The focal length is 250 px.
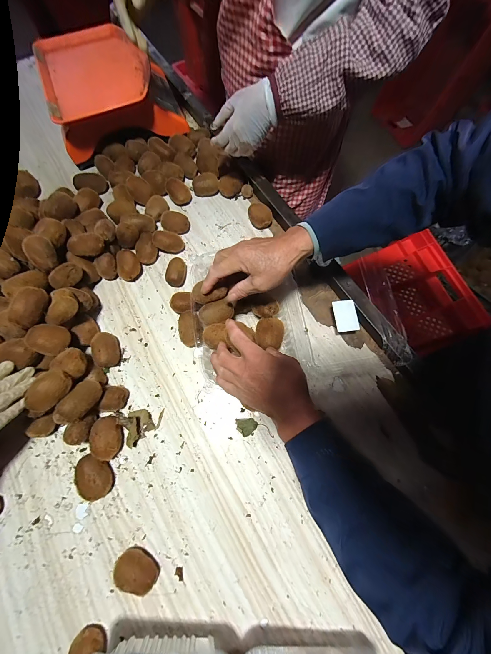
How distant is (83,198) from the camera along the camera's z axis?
1.868 feet

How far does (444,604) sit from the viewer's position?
0.195 meters

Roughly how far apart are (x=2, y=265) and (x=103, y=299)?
0.562 feet

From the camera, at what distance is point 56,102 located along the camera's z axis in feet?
1.798

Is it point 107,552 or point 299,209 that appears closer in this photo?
point 107,552

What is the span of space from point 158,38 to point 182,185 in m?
0.984

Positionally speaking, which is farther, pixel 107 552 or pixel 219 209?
pixel 219 209

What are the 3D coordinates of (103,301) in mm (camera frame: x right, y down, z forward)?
(-298, -54, 520)

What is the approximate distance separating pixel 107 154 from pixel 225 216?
0.354 meters

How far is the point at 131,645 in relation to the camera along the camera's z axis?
32.1 centimetres

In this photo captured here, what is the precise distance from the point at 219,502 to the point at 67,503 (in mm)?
248

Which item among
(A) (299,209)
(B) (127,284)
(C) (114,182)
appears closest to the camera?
(B) (127,284)

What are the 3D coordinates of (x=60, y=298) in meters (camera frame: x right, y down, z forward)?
(-0.309, -0.048, 0.414)

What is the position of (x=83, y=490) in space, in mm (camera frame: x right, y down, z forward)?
(-249, 251, 381)

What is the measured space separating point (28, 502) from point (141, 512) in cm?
19.1

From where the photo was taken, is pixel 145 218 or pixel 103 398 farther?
pixel 145 218

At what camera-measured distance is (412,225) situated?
33.2cm

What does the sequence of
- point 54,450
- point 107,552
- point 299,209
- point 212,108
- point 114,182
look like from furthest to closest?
point 212,108
point 299,209
point 114,182
point 54,450
point 107,552

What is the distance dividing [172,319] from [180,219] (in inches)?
8.76

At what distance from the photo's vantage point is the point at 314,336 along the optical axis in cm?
48.5

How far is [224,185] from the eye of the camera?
57.6 cm

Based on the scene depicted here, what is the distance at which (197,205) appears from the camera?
0.599m

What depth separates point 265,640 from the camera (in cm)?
34.7
